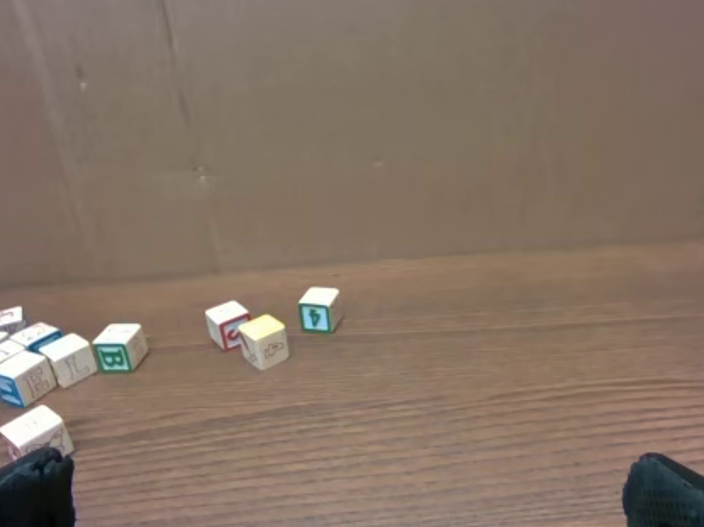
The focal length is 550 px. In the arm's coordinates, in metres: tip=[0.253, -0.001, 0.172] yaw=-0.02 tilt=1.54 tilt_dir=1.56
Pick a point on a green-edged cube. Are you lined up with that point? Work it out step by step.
Green-edged cube: at (321, 302)
Spot straight below the gripper: below the picture
Offset right in the picture ≈ -0.053 m
Offset up in the picture ≈ 0.359 m
Picture right, in the arm's axes = (cos(yaw), sin(yaw)) = (cos(-0.02), sin(-0.02)) = (1.000, -0.020)
Picture up, in the arm's axes = (-sin(yaw), cos(yaw)) = (0.020, 1.000)
Move = offset right · picture right + offset up · picture up = -0.053 · (1.000, -0.020) + 0.359 · (0.020, 1.000) = (-0.046, 0.360) m
Target = tip + move = (0.253, -0.001) + (-0.046, 0.360) = (0.207, 0.359) m
Distance to move = √((-0.046)² + 0.360²) = 0.363 m
Lined up (within 0.02 m)? 0.363 ≥ 0.02, so no
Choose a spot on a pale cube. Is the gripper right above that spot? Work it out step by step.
Pale cube: at (68, 353)
Spot straight below the gripper: below the picture
Offset right in the picture ≈ -0.258 m
Offset up in the picture ≈ 0.303 m
Picture right, in the arm's axes = (cos(yaw), sin(yaw)) = (cos(-0.02), sin(-0.02)) = (1.000, -0.020)
Picture up, in the arm's axes = (-sin(yaw), cos(yaw)) = (0.020, 1.000)
Move = offset right · picture right + offset up · picture up = -0.258 · (1.000, -0.020) + 0.303 · (0.020, 1.000) = (-0.252, 0.308) m
Target = tip + move = (0.253, -0.001) + (-0.252, 0.308) = (0.001, 0.307) m
Distance to move = √((-0.252)² + 0.308²) = 0.398 m
Lined up (within 0.02 m)? 0.398 ≥ 0.02, so no
